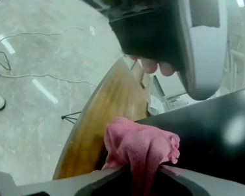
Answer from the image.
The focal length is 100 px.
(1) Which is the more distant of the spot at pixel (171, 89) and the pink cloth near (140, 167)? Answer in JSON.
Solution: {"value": "spot at pixel (171, 89)"}
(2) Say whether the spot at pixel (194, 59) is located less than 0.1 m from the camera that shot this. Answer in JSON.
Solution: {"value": true}
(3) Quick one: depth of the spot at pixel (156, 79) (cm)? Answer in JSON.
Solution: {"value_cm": 326.6}
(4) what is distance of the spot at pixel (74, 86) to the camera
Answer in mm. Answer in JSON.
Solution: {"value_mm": 1133}
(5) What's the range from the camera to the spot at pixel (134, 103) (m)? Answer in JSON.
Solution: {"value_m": 0.413}
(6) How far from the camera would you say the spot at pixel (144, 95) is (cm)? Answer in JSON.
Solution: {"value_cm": 56.7}
